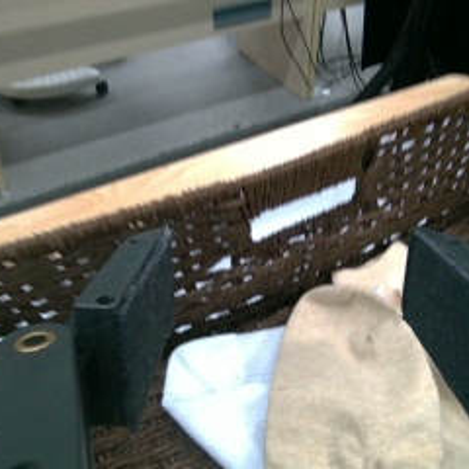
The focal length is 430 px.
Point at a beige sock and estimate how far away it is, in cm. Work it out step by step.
Location: (354, 401)
Endpoints: (275, 375), (433, 378)
Size in the image = sqrt((433 - 275)^2 + (378 - 375)^2) = 158 px
Physical size ≈ 8.0 cm
Distance = focal length * physical size / size in the image = 430 * 8.0 / 158 = 21.8 cm
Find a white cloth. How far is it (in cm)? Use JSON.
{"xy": [219, 366], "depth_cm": 24.5}
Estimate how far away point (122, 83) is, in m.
1.896
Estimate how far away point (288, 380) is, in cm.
21.3
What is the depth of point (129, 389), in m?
0.074
